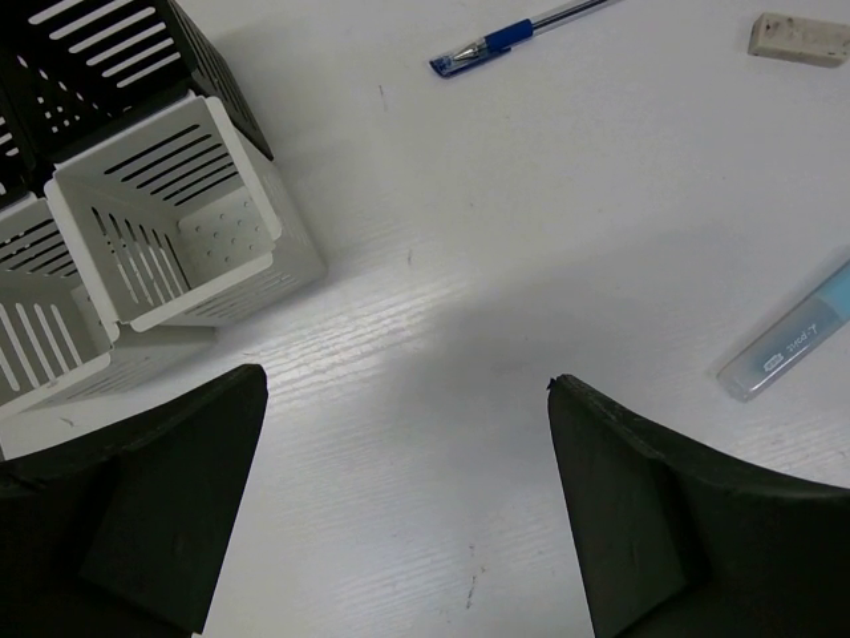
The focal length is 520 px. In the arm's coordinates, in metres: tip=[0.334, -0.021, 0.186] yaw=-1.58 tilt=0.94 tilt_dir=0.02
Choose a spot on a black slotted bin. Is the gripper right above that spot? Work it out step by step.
Black slotted bin: pixel (89, 67)
Where the gripper would land: (427, 366)
Error right in the picture ~ -0.187 m
Error up in the picture ~ 0.163 m
Picture right, in the arm's axes = (cos(yaw), sin(yaw)) = (cos(-1.58), sin(-1.58)) = (-0.009, -1.000)
Picture up, in the arm's axes = (-sin(yaw), cos(yaw)) = (1.000, -0.009)
Move = error right * picture right + error up * picture up = -0.187 * (-0.009, -1.000) + 0.163 * (1.000, -0.009) = (0.165, 0.186) m
New position = tip + move = (0.334, -0.021) + (0.165, 0.186) = (0.499, 0.165) m
Distance to move = sqrt(0.165**2 + 0.186**2) = 0.249 m
Lined up (within 0.02 m)? 0.249 >= 0.02, so no
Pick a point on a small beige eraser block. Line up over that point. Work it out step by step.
Small beige eraser block: pixel (789, 39)
Where the gripper would land: (427, 366)
Error right in the picture ~ 0.212 m
Error up in the picture ~ 0.195 m
Picture right, in the arm's axes = (cos(yaw), sin(yaw)) = (cos(-1.58), sin(-1.58)) = (-0.009, -1.000)
Picture up, in the arm's axes = (-sin(yaw), cos(yaw)) = (1.000, -0.009)
Move = error right * picture right + error up * picture up = 0.212 * (-0.009, -1.000) + 0.195 * (1.000, -0.009) = (0.193, -0.214) m
New position = tip + move = (0.334, -0.021) + (0.193, -0.214) = (0.527, -0.235) m
Distance to move = sqrt(0.193**2 + (-0.214)**2) = 0.288 m
Lined up already (within 0.02 m)? 0.288 >= 0.02, so no
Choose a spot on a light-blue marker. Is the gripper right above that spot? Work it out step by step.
Light-blue marker: pixel (816, 319)
Where the gripper would land: (427, 366)
Error right in the picture ~ 0.227 m
Error up in the picture ~ 0.030 m
Picture right, in the arm's axes = (cos(yaw), sin(yaw)) = (cos(-1.58), sin(-1.58)) = (-0.009, -1.000)
Picture up, in the arm's axes = (-sin(yaw), cos(yaw)) = (1.000, -0.009)
Move = error right * picture right + error up * picture up = 0.227 * (-0.009, -1.000) + 0.030 * (1.000, -0.009) = (0.028, -0.227) m
New position = tip + move = (0.334, -0.021) + (0.028, -0.227) = (0.362, -0.248) m
Distance to move = sqrt(0.028**2 + (-0.227)**2) = 0.229 m
Lined up (within 0.02 m)? 0.229 >= 0.02, so no
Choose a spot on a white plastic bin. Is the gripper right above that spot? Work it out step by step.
White plastic bin: pixel (178, 219)
Where the gripper would land: (427, 366)
Error right in the picture ~ -0.157 m
Error up in the picture ~ 0.090 m
Picture right, in the arm's axes = (cos(yaw), sin(yaw)) = (cos(-1.58), sin(-1.58)) = (-0.009, -1.000)
Picture up, in the arm's axes = (-sin(yaw), cos(yaw)) = (1.000, -0.009)
Move = error right * picture right + error up * picture up = -0.157 * (-0.009, -1.000) + 0.090 * (1.000, -0.009) = (0.091, 0.156) m
New position = tip + move = (0.334, -0.021) + (0.091, 0.156) = (0.425, 0.135) m
Distance to move = sqrt(0.091**2 + 0.156**2) = 0.181 m
Lined up (within 0.02 m)? 0.181 >= 0.02, so no
